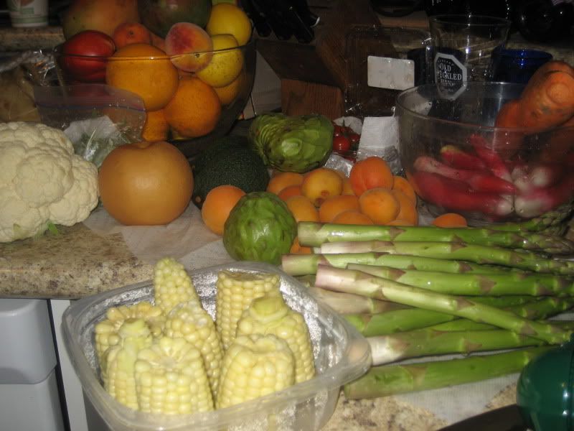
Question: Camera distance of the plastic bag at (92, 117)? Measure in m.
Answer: 0.918m from the camera.

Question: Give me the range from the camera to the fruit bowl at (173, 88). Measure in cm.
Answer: Depth: 89.7cm.

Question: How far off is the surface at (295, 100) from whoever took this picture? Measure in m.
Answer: Close to 1.147m.

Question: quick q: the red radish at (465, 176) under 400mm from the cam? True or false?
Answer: false

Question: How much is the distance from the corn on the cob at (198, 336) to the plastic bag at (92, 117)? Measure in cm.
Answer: About 42.8cm, straight-line.

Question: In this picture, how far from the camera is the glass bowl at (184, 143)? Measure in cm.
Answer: Close to 95.8cm.

